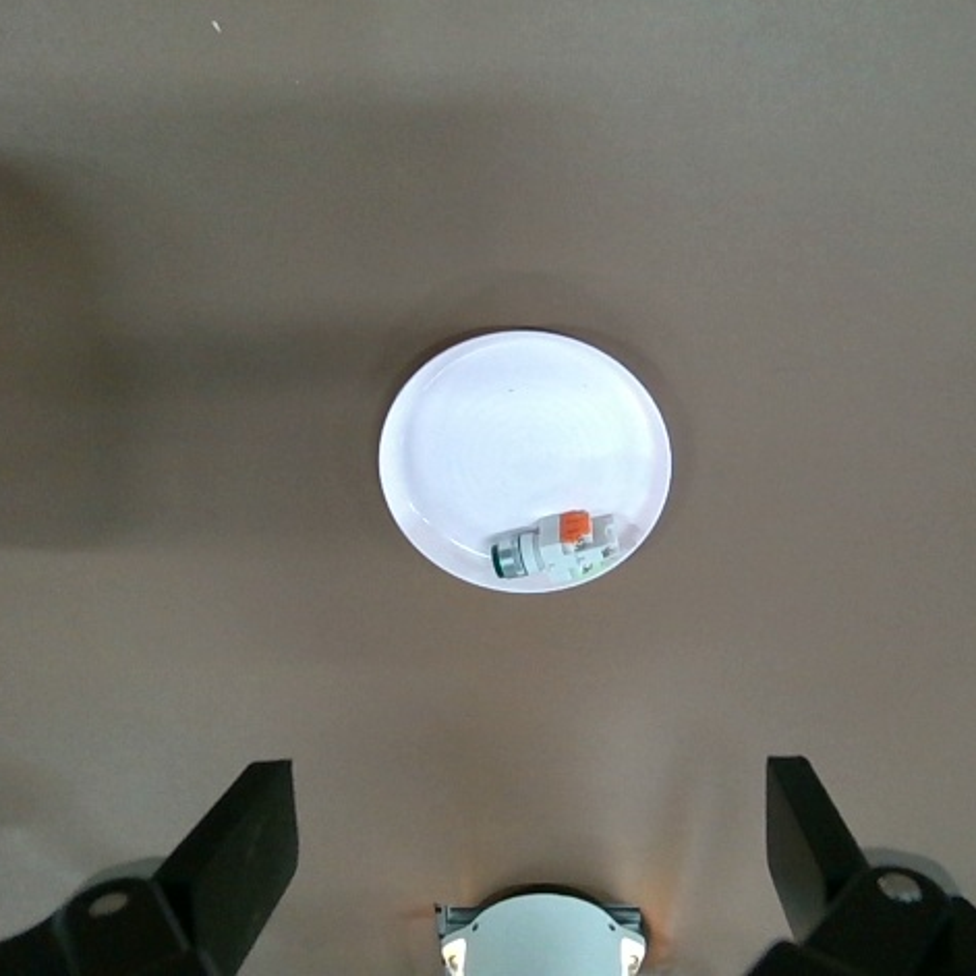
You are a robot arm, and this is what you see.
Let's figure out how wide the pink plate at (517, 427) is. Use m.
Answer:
0.186 metres or so.
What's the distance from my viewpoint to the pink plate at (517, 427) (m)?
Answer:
Looks like 0.512 metres.
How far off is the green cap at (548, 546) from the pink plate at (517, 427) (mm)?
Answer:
The distance is about 79 millimetres.
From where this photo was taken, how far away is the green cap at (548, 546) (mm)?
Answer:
Roughly 520 millimetres.
